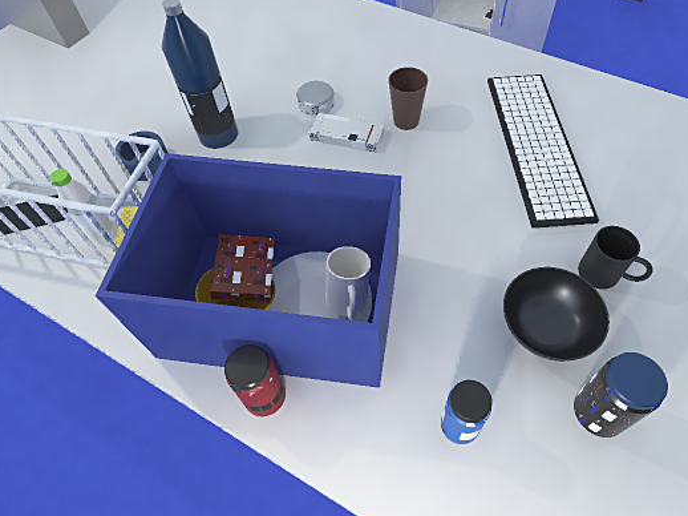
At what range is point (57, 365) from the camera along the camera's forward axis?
1798 millimetres

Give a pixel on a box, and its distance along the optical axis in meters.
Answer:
(347, 132), 1.125 meters

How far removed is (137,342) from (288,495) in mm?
838

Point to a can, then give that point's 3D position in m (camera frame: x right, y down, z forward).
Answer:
[315, 97], at (-0.063, -0.361, 1.174)

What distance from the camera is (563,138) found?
108.5cm

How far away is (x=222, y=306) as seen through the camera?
0.691 meters

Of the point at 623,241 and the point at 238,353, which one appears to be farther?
the point at 623,241

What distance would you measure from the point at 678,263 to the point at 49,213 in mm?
1214

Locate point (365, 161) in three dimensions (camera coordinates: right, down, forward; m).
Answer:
(0.048, -0.206, 1.108)

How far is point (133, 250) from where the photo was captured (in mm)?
774

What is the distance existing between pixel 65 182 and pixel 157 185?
224mm

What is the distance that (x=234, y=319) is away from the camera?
703mm

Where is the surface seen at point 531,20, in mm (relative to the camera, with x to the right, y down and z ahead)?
(789, -994, 2121)

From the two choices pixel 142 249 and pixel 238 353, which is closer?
pixel 238 353

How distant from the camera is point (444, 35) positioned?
1.328 metres

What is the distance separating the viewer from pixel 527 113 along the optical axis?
44.59 inches

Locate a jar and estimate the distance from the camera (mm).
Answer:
(620, 394), 659 mm

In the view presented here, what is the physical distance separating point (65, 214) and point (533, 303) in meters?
0.793

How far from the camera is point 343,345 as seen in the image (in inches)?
28.16
